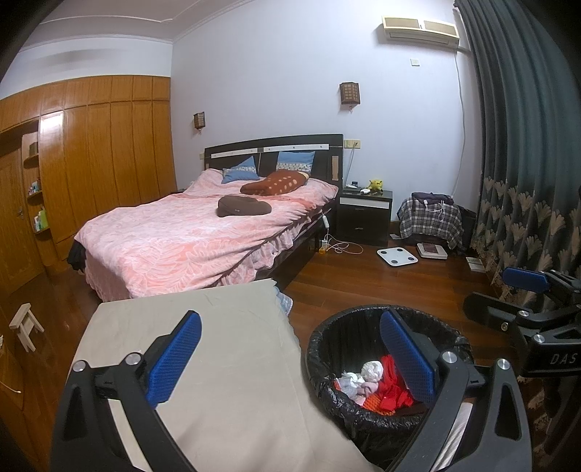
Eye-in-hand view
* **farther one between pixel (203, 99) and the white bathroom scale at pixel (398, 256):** pixel (203, 99)
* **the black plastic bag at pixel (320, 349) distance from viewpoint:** 0.37 metres
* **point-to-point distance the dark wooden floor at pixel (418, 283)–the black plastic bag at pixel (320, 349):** 1.30 metres
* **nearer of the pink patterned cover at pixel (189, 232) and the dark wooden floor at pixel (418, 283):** the pink patterned cover
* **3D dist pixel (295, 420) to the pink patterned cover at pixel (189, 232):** 0.91 metres
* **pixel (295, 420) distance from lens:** 0.26 metres
